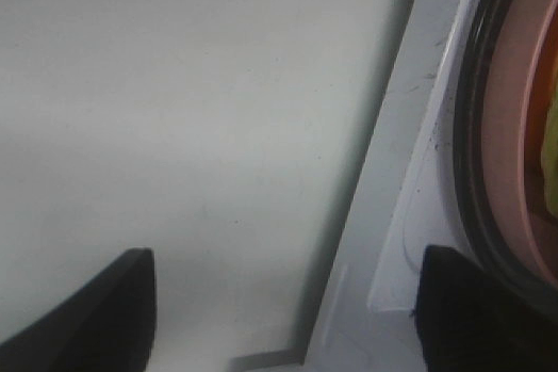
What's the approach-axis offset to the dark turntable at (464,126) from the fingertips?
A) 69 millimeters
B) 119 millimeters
B) 119 millimeters
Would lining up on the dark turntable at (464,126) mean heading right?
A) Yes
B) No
A) Yes
